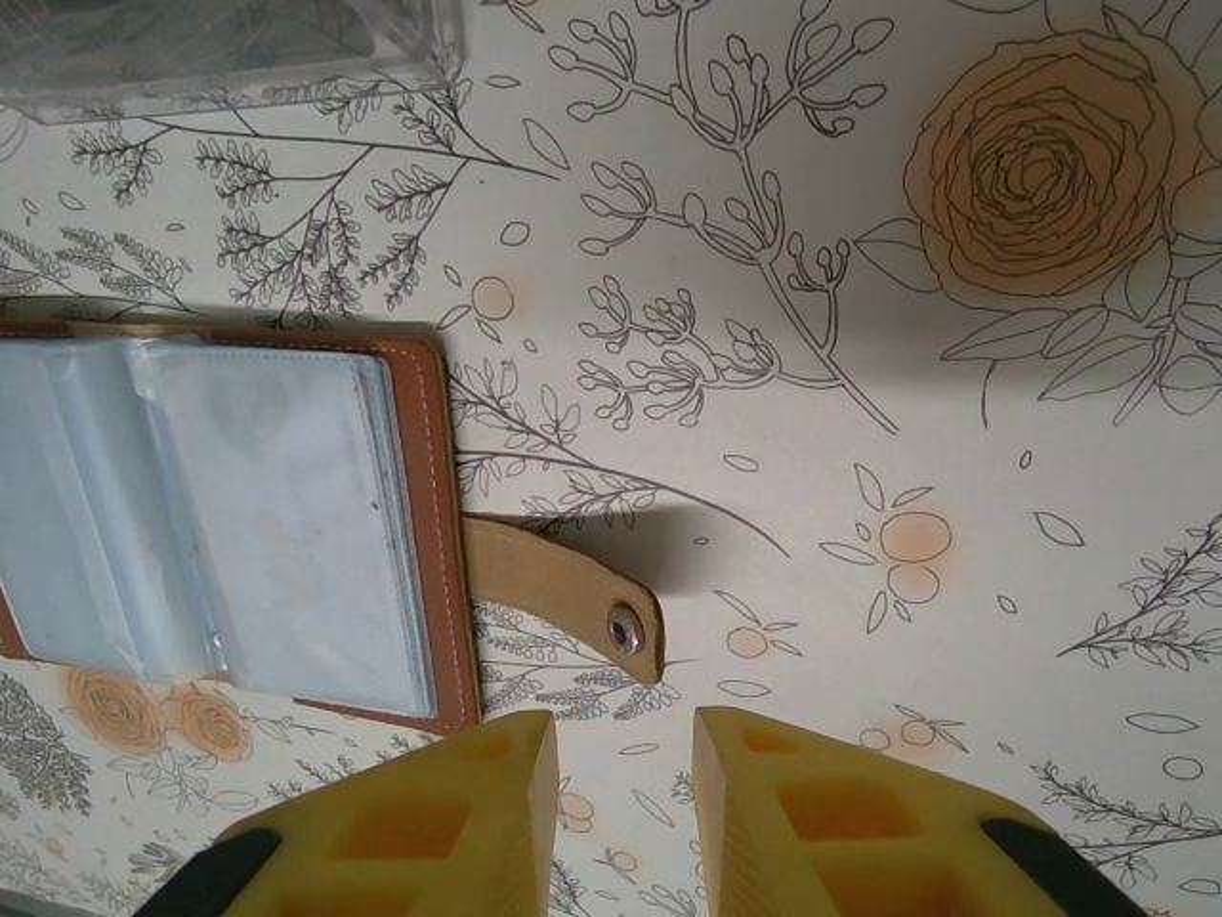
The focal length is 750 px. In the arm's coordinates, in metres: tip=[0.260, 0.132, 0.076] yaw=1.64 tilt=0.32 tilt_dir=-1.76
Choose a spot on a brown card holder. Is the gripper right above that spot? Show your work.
Brown card holder: at (516, 568)
Spot straight below the gripper: (720, 523)
Error right in the picture ≈ -0.045 m
Error up in the picture ≈ -0.015 m
Picture right, in the arm's axes = (cos(yaw), sin(yaw)) = (cos(1.64), sin(1.64)) = (-0.069, 0.998)
Picture up, in the arm's axes = (-sin(yaw), cos(yaw)) = (-0.998, -0.069)
Move = error right × picture right + error up × picture up = -0.045 × (-0.069, 0.998) + (-0.015) × (-0.998, -0.069) = (0.018, -0.044) m
New position = tip + move = (0.260, 0.132) + (0.018, -0.044) = (0.278, 0.088) m
Length of the move = √(0.018² + (-0.044)²) = 0.048 m
Lined up (within 0.02 m)? 0.048 ≥ 0.02, so no
